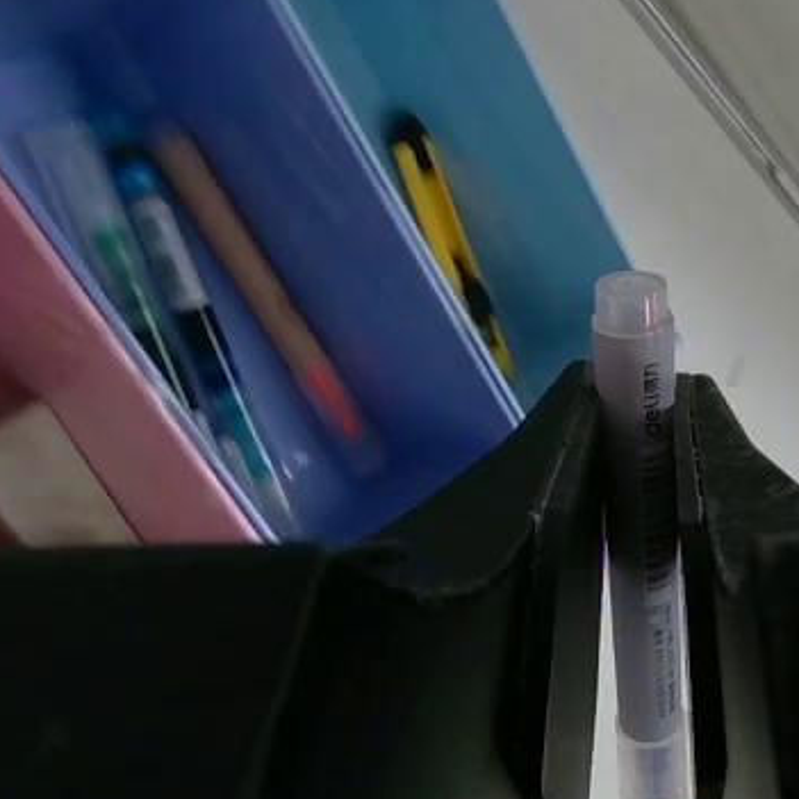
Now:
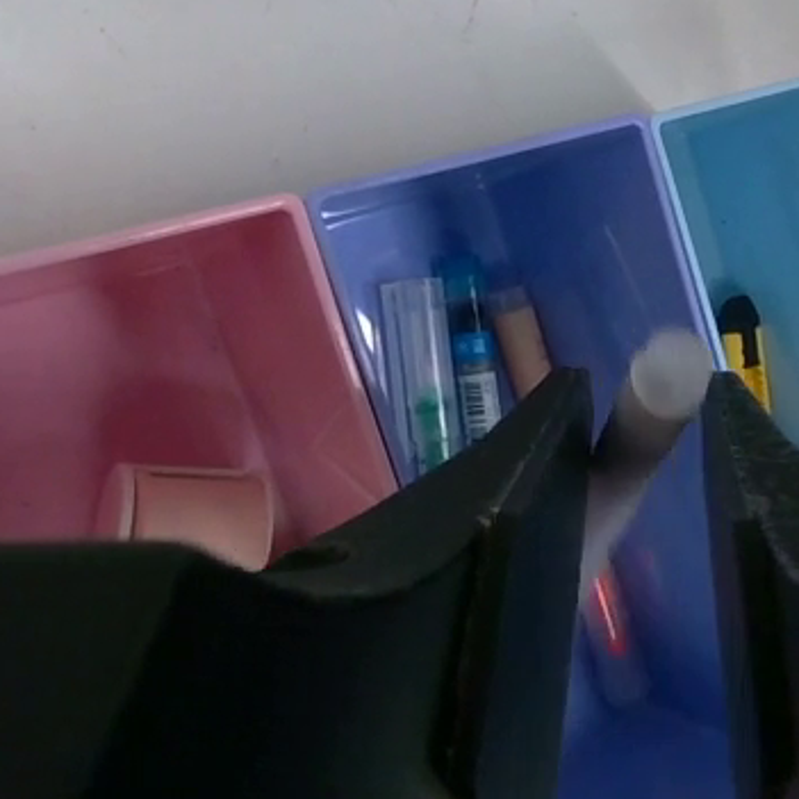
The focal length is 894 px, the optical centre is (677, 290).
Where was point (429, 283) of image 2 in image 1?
[75, 127]
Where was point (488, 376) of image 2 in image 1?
[160, 206]
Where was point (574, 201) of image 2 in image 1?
[197, 23]
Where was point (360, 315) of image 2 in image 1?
[13, 165]
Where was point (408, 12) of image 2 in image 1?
out of view
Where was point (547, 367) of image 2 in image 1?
[221, 192]
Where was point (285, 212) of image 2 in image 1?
out of view
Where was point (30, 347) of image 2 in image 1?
out of view
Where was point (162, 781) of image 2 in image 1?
on the gripper
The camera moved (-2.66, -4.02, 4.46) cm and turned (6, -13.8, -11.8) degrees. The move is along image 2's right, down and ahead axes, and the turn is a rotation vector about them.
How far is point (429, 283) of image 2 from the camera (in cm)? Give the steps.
Same point in image 1: (75, 127)
Lens distortion: too large to triangulate
Depth ≈ 21.9 cm
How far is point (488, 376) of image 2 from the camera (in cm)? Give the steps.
Same point in image 1: (160, 206)
Lens distortion: small
Corrected for the turn = (160, 206) rotated by (-6, 13.8, 11.8) degrees = (434, 231)
Disparity in y = 231 - 376 = -145 px
Pixels from centre = 231 - 290 = -59 px
Depth = (focal length * move down - pixels from centre * move ahead) / disparity = (894 * (-4.02) - (-59) * 4.46) / (-145) = (-3593.88 - (-263.14)) / (-145) = -3330.74 / (-145) = 23.0 cm
